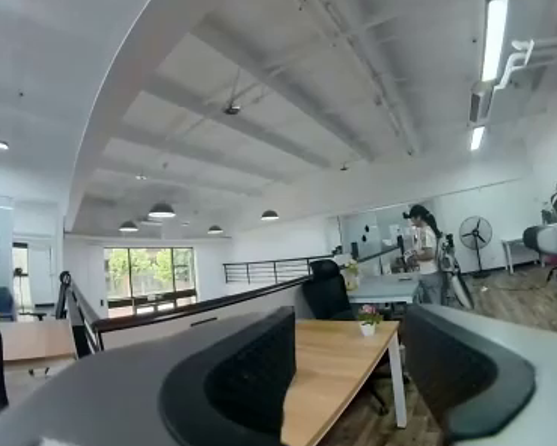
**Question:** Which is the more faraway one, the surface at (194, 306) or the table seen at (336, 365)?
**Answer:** It's the surface at (194, 306).

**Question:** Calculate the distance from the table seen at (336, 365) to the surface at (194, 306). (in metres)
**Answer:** Approximately 0.82 meters.

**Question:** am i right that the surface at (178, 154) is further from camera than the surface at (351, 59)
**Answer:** yes

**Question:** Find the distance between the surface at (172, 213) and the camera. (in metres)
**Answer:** 4.56 meters.

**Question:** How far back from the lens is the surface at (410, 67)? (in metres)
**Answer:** Its depth is about 2.34 meters.

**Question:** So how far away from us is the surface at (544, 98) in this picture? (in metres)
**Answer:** Close to 1.73 meters.

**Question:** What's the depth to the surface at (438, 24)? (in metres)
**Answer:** Estimated at 1.54 meters.

